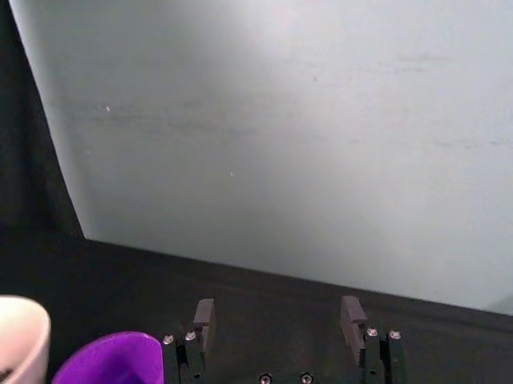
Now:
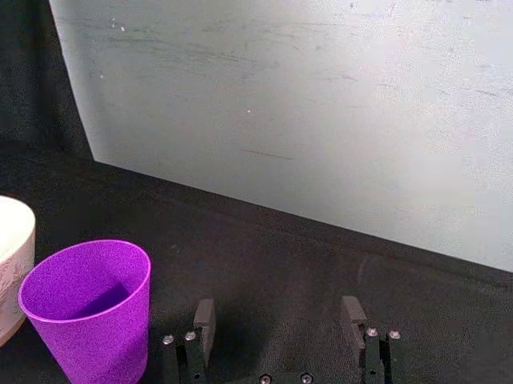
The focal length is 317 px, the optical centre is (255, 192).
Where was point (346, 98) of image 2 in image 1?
[320, 156]
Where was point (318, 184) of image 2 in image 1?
[304, 236]
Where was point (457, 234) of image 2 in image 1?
[440, 271]
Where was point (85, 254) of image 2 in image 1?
[100, 348]
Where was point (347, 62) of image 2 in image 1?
[317, 126]
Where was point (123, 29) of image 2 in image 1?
[108, 109]
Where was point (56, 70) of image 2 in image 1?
[44, 151]
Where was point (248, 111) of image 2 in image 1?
[231, 174]
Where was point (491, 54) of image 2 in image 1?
[439, 111]
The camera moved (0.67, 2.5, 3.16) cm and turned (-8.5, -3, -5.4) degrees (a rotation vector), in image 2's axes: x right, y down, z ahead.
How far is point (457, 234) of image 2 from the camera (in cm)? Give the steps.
Same point in image 1: (440, 271)
Lens distortion: small
With the camera's turn undone = (440, 271) rotated by (8.5, 3, 5.4) degrees = (451, 242)
Parallax in y = 242 − 234 = 8 px, too small to triangulate
Estimated depth ≈ 63.1 cm
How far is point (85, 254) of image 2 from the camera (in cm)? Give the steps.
Same point in image 1: (100, 348)
Lens distortion: small
With the camera's turn undone = (100, 348) rotated by (8.5, 3, 5.4) degrees = (117, 277)
Parallax in x = 117 − 85 = 32 px
Pixels from centre = 117 − 255 = -138 px
Depth = (focal length × move right − pixels from centre × move ahead) ÷ parallax = (317 × 0.67 − (-138) × 3.16) ÷ 32 = (212.39 − (-436.08)) ÷ 32 = 648.47 ÷ 32 = 20.3 cm
